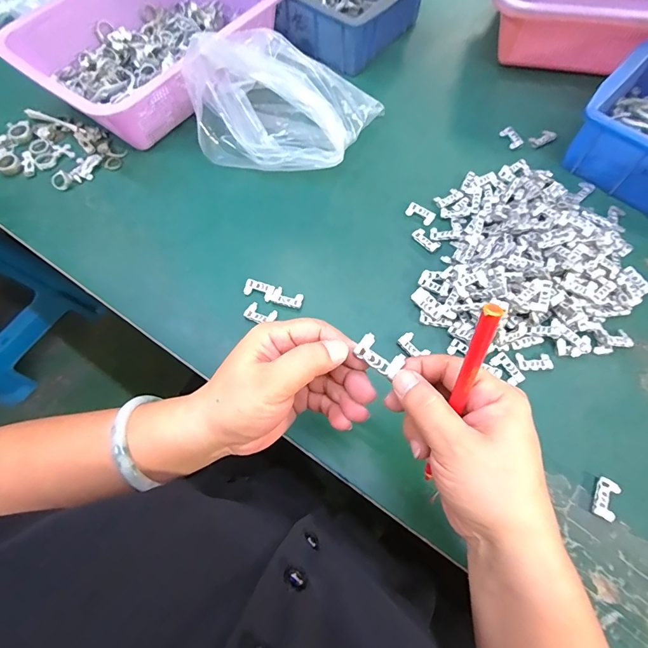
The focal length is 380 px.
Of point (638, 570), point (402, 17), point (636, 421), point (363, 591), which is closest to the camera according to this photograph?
point (363, 591)

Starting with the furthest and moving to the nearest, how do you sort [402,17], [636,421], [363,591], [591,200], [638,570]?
[402,17], [591,200], [636,421], [638,570], [363,591]

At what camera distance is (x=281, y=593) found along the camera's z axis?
0.600ft

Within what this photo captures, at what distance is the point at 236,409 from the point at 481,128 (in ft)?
1.510

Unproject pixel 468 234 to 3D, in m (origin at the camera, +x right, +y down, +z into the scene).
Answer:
(0.149, -0.092, 0.396)

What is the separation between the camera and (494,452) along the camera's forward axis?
195mm

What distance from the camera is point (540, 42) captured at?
460 mm

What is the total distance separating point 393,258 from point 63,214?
37.6cm

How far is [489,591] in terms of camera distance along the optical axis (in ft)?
0.680

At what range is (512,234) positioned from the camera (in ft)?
1.248

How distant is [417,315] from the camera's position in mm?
371

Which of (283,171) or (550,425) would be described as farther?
(283,171)

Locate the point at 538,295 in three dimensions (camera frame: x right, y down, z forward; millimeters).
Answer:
(194, -26, 346)

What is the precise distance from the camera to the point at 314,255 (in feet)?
1.341

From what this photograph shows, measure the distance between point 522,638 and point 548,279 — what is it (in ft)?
0.896

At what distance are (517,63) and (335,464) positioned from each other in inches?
21.30

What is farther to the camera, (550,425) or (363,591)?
(550,425)

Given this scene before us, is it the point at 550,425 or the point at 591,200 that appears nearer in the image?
the point at 550,425

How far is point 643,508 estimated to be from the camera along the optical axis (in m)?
0.301

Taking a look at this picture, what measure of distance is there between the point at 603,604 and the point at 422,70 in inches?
23.60

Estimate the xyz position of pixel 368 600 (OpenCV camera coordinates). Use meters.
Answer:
(0.024, 0.154, 0.212)

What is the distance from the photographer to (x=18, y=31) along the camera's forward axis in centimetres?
44.7

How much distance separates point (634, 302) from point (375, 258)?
0.249 meters
